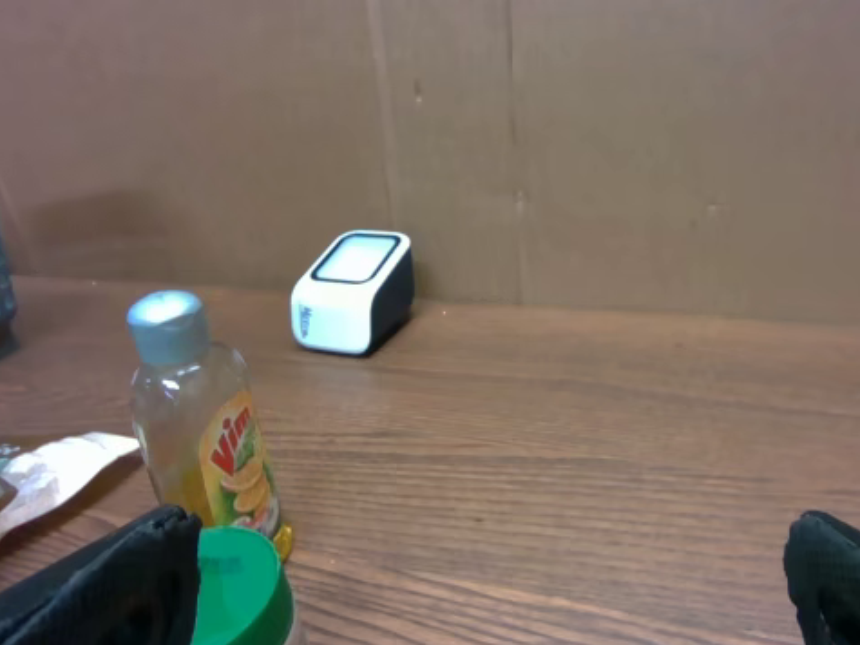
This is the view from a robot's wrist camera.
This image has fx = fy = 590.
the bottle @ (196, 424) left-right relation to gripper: left
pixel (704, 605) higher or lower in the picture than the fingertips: lower
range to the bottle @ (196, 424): 27.4 centimeters
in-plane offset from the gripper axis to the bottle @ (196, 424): left: 14.7 centimeters and down: 8.6 centimeters
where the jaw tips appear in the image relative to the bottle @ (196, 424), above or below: below
